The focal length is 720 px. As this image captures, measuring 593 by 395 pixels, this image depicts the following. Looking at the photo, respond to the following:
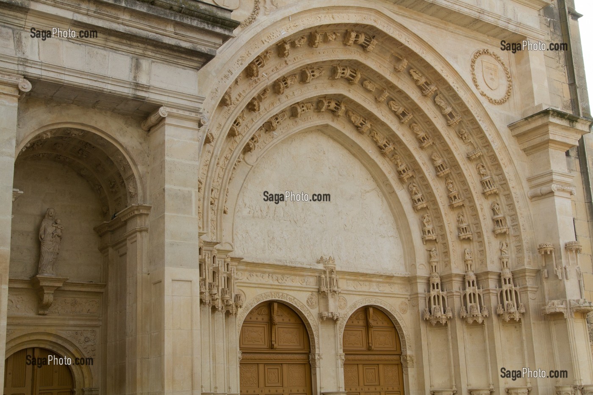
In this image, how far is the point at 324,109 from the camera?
40.8 feet

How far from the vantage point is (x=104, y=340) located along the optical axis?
8984 mm

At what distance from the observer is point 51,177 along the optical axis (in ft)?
30.8

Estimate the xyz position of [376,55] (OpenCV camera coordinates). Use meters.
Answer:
(1.38, -2.44, 12.30)

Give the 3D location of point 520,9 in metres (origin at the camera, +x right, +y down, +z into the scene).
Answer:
(4.21, -3.52, 13.45)

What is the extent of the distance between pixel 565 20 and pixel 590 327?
6.07 meters

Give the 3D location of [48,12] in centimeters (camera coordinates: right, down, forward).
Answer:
(-264, -197, 761)

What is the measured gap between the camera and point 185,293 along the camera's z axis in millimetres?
7949

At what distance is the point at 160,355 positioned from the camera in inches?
303

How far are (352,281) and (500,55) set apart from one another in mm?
5126

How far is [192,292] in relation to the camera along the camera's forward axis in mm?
7988

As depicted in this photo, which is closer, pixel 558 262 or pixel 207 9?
pixel 207 9

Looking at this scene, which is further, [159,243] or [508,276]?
[508,276]

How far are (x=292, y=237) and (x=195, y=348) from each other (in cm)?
421

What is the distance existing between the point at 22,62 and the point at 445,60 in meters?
7.40

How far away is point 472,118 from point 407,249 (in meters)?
2.64

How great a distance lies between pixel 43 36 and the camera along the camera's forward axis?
7.67 metres

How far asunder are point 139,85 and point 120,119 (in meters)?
0.59

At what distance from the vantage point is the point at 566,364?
39.2 feet

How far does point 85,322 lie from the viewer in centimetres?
902

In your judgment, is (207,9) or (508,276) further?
(508,276)
